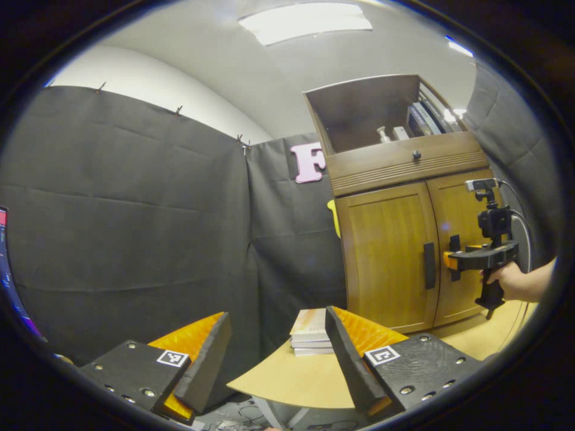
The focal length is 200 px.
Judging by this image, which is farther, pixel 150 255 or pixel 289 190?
pixel 289 190

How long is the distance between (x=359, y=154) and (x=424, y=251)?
17.16 inches

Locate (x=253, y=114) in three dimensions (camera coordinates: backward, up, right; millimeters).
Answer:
(-2664, 1868, -525)

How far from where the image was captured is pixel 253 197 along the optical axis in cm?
153.0

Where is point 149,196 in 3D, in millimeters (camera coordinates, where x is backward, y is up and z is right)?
(-804, 116, -712)

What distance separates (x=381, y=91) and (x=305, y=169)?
2.988 feet

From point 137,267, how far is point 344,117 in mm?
1446

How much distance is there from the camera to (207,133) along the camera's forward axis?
4.636ft

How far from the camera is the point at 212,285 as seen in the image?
0.969 meters

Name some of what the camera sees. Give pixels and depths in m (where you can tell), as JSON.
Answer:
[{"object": "round knob", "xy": [417, 154], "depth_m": 0.508}, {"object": "table", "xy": [299, 378]}, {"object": "open top shelf", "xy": [372, 113], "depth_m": 0.926}, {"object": "wooden shoe cabinet", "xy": [401, 179], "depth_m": 0.542}]

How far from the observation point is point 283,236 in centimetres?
136.1

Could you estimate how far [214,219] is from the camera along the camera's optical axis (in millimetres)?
1177

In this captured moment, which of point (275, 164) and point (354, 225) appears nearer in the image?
point (354, 225)

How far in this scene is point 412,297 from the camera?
49.2cm

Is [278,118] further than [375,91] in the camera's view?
Yes

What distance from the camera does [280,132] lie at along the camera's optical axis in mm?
3071

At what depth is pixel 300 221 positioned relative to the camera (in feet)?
4.437

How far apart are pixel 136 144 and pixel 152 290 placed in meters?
0.889
